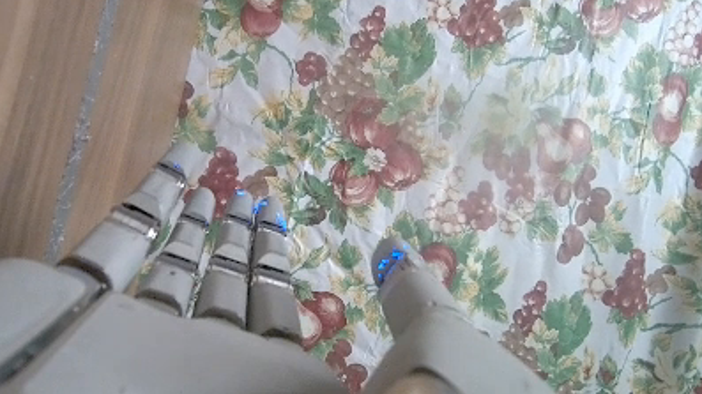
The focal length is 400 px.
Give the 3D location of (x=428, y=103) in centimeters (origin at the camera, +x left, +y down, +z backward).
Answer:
(-10.0, -11.8, -58.7)

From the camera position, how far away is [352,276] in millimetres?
543

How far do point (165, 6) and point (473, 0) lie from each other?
17.09 inches

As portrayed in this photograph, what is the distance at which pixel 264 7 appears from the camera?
53.7 cm

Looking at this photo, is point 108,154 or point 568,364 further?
point 568,364

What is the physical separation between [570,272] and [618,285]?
0.247ft

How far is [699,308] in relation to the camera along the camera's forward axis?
66.6 cm

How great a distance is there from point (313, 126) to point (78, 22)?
35.5cm

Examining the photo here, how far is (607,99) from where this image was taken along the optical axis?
659 mm

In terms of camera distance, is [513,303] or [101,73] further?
[513,303]

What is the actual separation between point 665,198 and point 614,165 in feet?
0.312

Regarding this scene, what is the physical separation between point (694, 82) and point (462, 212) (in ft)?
1.306

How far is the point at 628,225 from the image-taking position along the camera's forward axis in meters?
0.659

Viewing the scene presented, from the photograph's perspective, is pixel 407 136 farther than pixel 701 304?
No

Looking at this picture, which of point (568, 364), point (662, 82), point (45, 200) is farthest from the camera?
point (662, 82)

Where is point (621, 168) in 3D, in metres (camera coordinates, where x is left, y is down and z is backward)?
(-0.377, -0.034, -0.660)

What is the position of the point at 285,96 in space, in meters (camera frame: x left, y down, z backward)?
(0.092, -0.125, -0.535)

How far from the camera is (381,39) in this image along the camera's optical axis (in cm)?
57.6

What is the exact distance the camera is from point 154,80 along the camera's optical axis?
0.360m

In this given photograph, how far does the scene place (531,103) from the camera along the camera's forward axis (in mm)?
627

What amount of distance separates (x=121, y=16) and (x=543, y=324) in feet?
2.048

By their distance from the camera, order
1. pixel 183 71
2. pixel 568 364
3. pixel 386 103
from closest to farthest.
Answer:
pixel 183 71 → pixel 386 103 → pixel 568 364

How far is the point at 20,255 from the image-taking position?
17.9 cm
